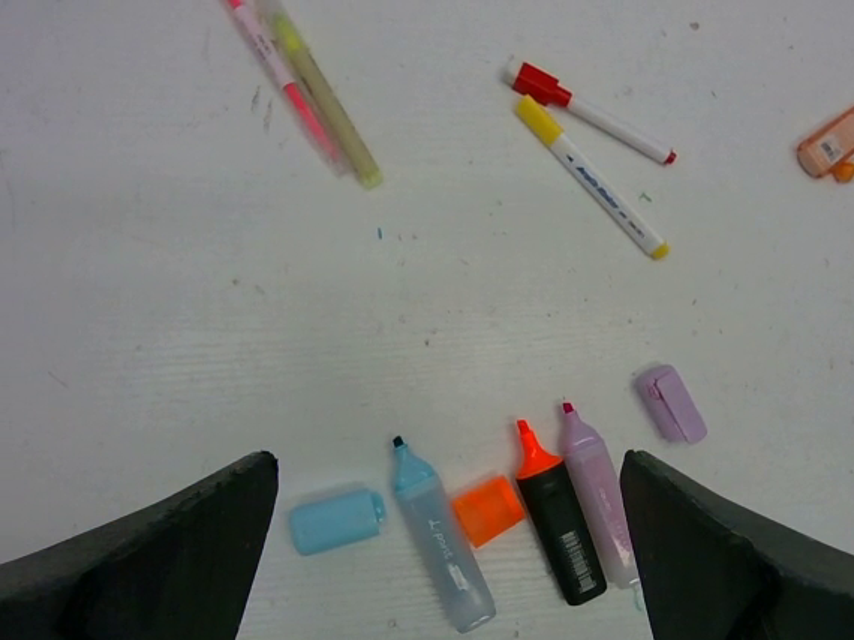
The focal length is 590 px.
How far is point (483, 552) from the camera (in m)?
0.305
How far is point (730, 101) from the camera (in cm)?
37.1
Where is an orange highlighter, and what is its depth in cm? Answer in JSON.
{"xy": [833, 143], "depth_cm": 36.8}
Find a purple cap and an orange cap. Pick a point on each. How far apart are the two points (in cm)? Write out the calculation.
Purple cap: at (664, 393), depth ≈ 31.8 cm
Orange cap: at (487, 510), depth ≈ 29.5 cm
Difference across the image ≈ 11.2 cm
Depth difference = 31.8 − 29.5 = 2.3 cm
Total distance = √(difference across the image² + depth difference²) = √(11.2² + 2.3²) = 11.4 cm
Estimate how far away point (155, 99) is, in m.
0.296
